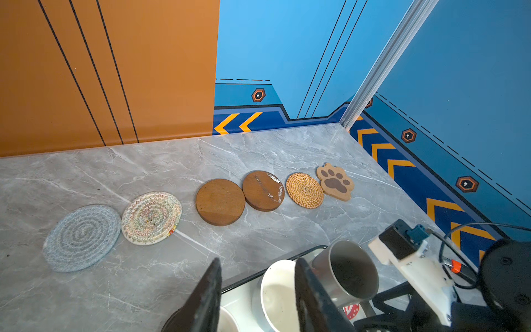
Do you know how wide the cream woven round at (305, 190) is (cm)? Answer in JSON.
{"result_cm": 10.7}
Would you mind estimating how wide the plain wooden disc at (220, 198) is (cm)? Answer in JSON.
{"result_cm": 10.8}
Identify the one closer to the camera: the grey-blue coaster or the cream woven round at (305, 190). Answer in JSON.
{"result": "grey-blue coaster"}
